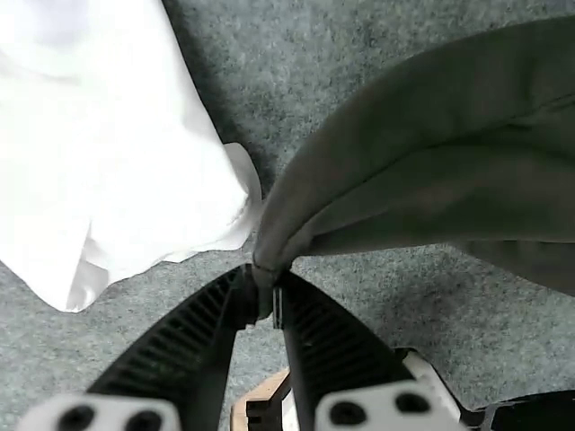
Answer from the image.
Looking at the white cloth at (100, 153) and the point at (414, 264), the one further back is the point at (414, 264).
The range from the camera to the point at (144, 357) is 4 inches.
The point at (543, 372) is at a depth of 10 inches.
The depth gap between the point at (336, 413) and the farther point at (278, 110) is 4 inches.
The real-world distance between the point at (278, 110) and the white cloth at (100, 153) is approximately 3 inches.
